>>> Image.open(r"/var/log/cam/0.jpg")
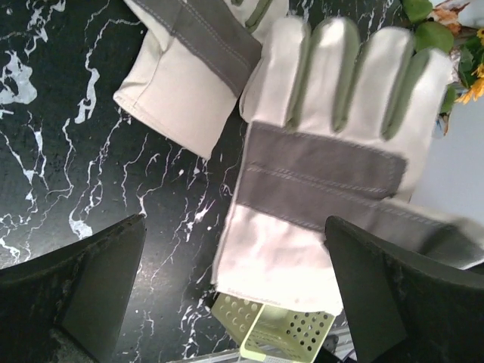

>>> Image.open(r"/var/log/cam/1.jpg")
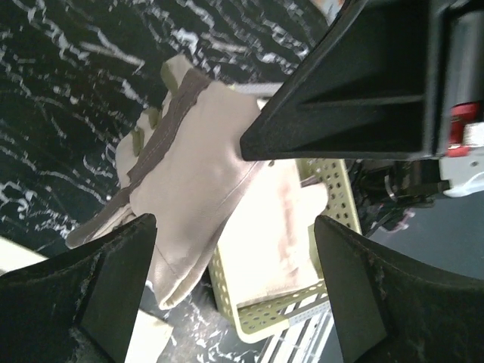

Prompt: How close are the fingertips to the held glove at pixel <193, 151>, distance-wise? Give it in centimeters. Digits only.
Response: 4.9

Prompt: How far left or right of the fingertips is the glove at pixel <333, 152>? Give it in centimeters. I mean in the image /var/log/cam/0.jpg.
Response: right: 7.4

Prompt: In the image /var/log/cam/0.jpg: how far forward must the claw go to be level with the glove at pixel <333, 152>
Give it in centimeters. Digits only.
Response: 8.2

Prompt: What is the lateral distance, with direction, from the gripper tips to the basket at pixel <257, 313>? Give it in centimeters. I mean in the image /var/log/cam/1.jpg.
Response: right: 2.7

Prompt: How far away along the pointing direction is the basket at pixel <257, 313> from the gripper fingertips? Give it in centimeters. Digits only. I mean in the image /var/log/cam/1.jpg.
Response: 3.2

